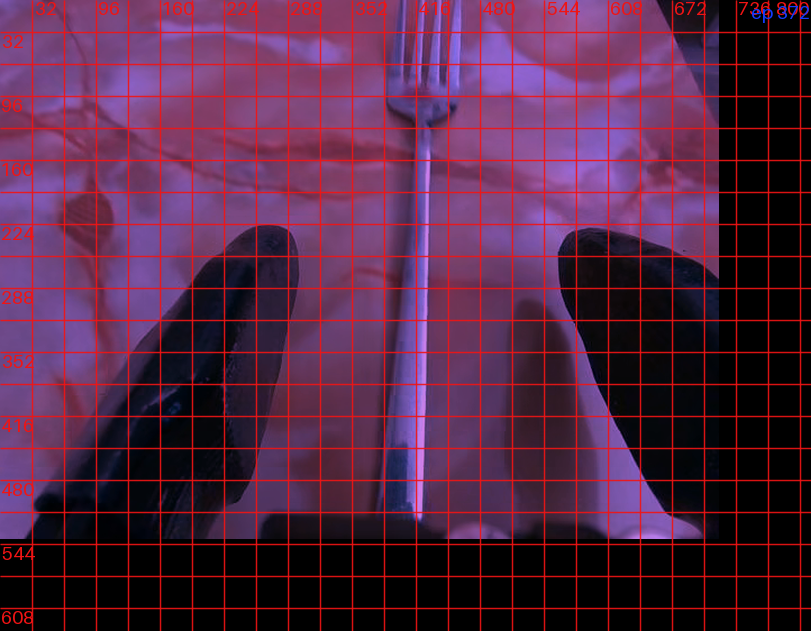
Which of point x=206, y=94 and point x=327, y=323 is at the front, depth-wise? Point x=327, y=323
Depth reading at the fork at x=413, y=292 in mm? 108 millimetres
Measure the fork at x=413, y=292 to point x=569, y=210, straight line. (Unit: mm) 50 millimetres
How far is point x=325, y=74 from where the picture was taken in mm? 155 millimetres
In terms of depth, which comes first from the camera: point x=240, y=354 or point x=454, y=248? Point x=240, y=354
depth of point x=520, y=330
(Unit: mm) 103 millimetres
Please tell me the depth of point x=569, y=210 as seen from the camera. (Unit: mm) 122 millimetres
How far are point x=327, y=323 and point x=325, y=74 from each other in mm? 93 millimetres
